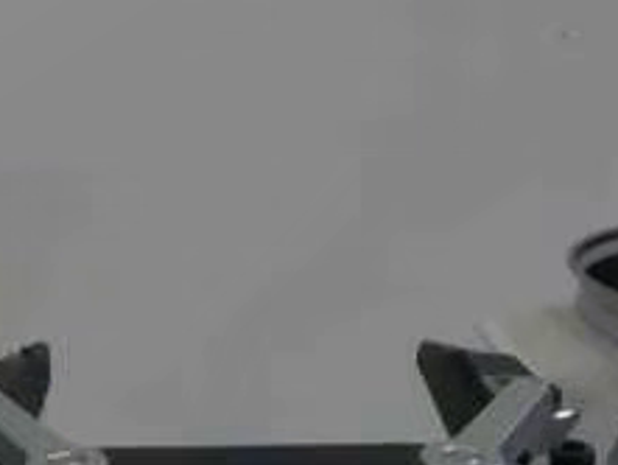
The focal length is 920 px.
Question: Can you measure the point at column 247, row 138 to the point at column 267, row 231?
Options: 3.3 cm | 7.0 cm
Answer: 7.0 cm

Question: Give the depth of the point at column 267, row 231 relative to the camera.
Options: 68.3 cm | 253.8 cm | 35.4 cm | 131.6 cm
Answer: 68.3 cm

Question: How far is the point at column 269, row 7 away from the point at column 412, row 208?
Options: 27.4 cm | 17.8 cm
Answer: 17.8 cm

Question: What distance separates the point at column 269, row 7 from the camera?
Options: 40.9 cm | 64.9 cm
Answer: 64.9 cm

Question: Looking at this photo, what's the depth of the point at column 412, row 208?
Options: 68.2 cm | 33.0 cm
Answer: 68.2 cm

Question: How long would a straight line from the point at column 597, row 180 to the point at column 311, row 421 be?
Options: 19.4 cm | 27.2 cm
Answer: 27.2 cm

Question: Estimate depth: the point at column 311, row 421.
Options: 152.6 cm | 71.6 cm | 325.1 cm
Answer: 71.6 cm

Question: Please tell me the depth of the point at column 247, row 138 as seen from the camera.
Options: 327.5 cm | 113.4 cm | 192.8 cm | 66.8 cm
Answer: 66.8 cm

